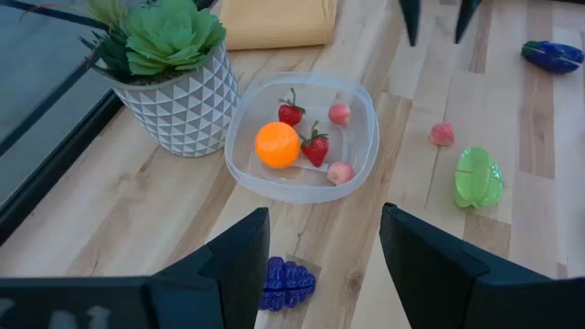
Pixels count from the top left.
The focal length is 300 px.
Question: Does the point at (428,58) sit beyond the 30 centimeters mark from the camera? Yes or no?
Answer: Yes.

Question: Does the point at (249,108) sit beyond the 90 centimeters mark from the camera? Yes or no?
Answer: No.

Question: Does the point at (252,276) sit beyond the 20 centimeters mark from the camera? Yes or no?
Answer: No.

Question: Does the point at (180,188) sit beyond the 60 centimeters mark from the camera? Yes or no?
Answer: No.

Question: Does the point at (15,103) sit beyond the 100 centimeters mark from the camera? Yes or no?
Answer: Yes.

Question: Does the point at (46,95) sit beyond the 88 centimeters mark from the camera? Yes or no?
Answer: Yes.

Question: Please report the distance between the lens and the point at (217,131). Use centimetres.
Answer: ~36.3 centimeters.

